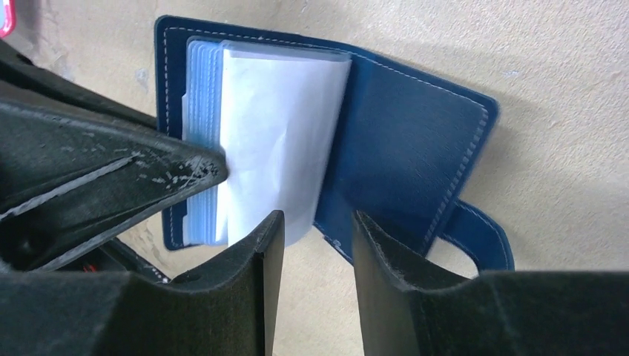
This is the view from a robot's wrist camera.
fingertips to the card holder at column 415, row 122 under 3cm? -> no
